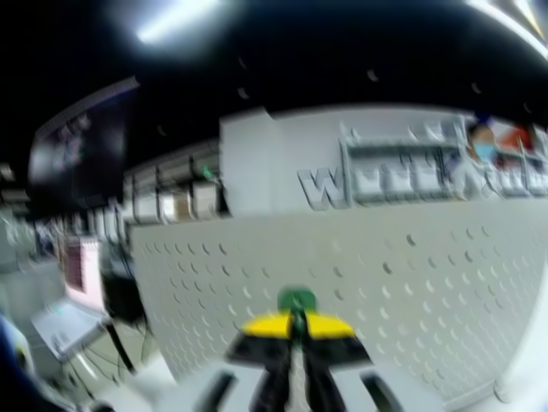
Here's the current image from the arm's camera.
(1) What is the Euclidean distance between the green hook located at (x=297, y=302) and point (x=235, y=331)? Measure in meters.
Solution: About 0.17m.
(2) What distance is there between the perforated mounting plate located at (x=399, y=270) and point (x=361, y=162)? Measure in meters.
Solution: About 2.64m.
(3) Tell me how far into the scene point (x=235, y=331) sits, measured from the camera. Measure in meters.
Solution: About 0.23m.
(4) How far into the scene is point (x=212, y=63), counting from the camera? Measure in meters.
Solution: About 1.76m.
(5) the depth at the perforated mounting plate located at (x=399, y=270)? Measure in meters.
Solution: About 0.17m.
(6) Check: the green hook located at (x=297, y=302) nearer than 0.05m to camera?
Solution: No.
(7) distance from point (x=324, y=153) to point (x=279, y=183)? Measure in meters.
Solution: About 0.75m.
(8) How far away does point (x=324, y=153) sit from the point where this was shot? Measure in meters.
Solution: About 2.65m.
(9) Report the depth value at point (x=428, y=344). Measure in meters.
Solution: About 0.14m.
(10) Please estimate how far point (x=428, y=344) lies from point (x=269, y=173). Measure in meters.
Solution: About 2.69m.
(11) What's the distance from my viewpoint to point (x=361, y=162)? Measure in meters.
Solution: About 2.50m.
